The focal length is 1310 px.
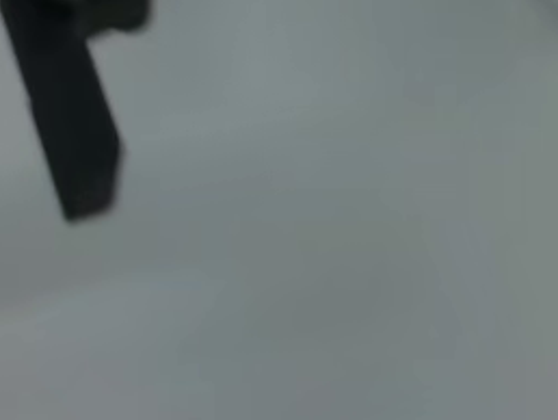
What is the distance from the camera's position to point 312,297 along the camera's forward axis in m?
0.296

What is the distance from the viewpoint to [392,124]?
318mm

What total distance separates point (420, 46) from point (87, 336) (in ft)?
0.365

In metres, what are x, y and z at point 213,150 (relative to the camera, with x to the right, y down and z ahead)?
(-0.016, -0.014, 0.316)

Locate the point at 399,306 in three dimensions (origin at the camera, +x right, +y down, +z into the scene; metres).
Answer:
(0.027, 0.022, 0.295)

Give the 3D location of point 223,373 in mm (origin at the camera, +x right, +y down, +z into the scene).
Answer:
(-12, 36, 288)

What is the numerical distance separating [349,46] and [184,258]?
72 millimetres

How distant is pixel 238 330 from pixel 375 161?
0.178ft

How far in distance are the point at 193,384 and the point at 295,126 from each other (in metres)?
0.070

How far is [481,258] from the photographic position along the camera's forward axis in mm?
301

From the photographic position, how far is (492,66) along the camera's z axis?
0.327 meters

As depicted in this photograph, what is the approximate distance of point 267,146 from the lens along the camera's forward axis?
31.6 cm

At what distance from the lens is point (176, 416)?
0.283m

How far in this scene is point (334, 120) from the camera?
0.319 m

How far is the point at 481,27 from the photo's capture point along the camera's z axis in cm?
33.3

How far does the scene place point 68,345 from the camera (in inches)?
11.47
